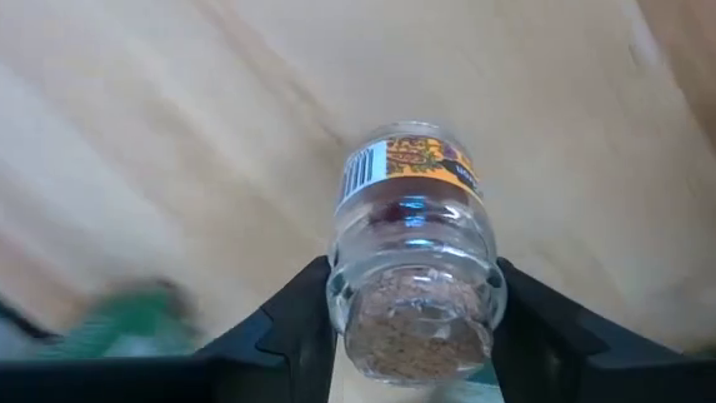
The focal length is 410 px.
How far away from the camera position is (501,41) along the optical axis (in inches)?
4.57

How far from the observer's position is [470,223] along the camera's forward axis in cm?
8.0

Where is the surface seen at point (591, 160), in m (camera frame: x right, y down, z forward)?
(0.075, -0.013, 0.127)

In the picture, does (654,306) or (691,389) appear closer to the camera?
(691,389)

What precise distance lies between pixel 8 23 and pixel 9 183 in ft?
0.258

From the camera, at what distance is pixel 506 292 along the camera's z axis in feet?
0.261

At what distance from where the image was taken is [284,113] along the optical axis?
14.3 centimetres

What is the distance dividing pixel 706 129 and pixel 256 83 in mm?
141

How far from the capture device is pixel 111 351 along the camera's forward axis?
177mm

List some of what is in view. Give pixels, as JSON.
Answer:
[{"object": "small clear jar", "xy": [412, 215]}]

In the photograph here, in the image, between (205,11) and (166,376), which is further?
(205,11)

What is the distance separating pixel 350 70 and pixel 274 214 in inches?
2.66

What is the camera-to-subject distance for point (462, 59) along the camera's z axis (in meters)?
0.121

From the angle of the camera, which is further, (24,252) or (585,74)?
(24,252)

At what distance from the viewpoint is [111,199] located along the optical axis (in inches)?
7.18

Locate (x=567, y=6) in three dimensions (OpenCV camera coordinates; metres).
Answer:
(0.057, -0.053, 0.108)

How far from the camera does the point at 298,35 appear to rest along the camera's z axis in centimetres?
12.8

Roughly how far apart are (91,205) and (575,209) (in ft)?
0.665
